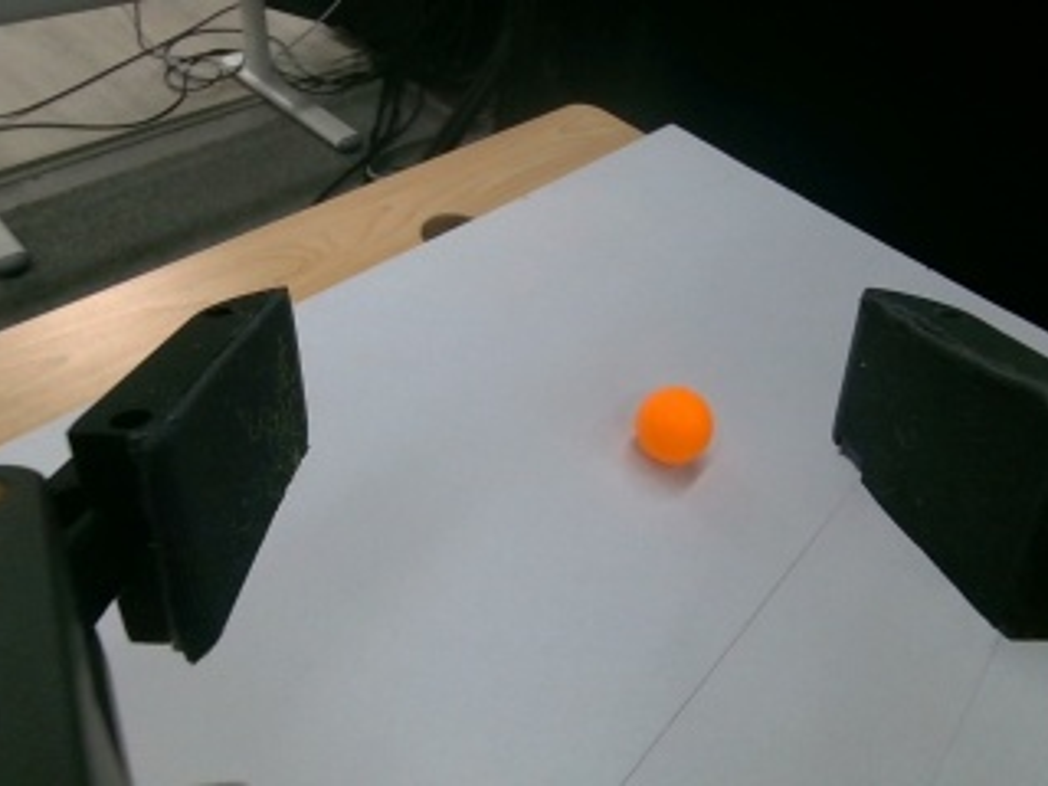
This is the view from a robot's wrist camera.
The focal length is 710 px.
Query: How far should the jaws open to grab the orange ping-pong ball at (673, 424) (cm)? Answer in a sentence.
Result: A grasp on the orange ping-pong ball at (673, 424) requires a jaw opening of about 4 cm.
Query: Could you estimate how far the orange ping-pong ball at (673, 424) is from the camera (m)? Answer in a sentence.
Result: The camera is separated from the orange ping-pong ball at (673, 424) by 0.36 m.
